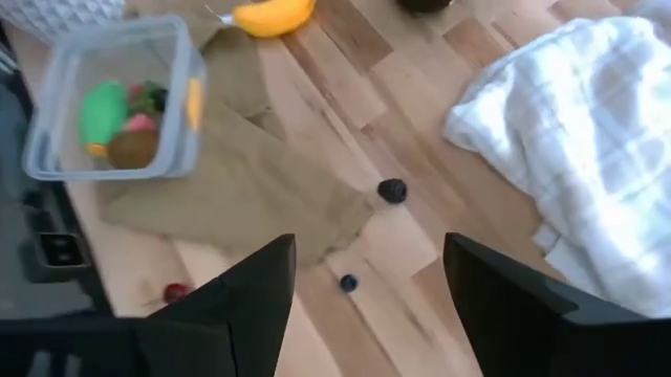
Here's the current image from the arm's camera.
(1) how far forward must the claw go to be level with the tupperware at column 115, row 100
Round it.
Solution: approximately 0.29 meters
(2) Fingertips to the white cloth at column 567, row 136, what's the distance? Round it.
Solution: approximately 0.23 meters
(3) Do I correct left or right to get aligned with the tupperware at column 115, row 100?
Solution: left
